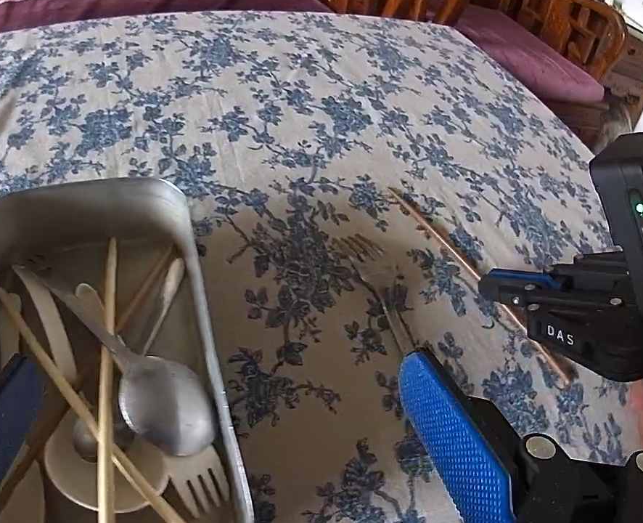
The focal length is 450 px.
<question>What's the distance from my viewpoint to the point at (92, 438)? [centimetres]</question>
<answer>16.7cm</answer>
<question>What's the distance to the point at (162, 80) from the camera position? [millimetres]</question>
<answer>407mm</answer>
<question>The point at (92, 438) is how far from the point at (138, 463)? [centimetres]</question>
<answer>2.3cm</answer>
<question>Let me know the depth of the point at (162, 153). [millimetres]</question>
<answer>333mm</answer>
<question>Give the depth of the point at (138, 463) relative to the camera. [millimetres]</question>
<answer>168mm</answer>
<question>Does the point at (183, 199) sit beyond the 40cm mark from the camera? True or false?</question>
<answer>false</answer>
